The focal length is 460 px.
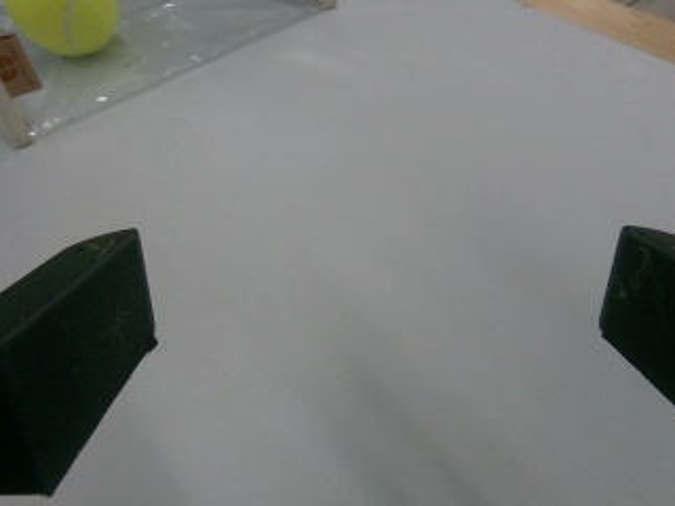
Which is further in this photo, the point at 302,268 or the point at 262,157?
the point at 262,157

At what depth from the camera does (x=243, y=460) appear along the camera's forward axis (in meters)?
0.162

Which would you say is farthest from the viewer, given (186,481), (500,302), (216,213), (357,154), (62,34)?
(62,34)

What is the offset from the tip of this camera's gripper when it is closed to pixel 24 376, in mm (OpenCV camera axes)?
(-50, 9, -54)

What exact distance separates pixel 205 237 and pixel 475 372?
13.9 cm

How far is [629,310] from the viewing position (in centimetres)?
8.1

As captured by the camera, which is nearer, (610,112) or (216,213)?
(216,213)

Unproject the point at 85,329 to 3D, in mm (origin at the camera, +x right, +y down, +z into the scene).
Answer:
(-38, 12, 70)

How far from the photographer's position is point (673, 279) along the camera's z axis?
0.073 metres

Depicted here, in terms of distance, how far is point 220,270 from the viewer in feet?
0.699

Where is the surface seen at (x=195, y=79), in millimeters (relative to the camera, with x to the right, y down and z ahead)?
(-97, -119, 313)

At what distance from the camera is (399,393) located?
6.81 inches

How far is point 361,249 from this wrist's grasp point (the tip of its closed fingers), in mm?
104

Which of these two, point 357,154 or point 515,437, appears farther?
point 357,154

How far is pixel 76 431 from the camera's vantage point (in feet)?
0.221

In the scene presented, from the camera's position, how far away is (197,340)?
0.629ft

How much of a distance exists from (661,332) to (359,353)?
120 millimetres

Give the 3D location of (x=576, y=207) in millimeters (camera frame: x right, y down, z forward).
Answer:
(119, -23, 225)

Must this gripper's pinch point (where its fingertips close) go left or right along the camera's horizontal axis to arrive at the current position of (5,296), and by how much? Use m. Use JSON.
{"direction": "left", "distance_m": 0.058}

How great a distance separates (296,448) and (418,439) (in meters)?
0.044

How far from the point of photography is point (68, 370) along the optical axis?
6.6cm

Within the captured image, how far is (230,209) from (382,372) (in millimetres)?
115

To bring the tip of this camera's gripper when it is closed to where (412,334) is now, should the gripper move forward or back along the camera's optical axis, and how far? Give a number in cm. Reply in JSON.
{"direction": "forward", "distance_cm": 7.6}

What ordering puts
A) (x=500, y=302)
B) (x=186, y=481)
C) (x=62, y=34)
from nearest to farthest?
1. (x=186, y=481)
2. (x=500, y=302)
3. (x=62, y=34)

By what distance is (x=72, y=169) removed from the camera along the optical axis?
261 millimetres

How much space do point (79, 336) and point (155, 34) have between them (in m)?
0.352

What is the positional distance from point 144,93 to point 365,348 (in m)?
0.234
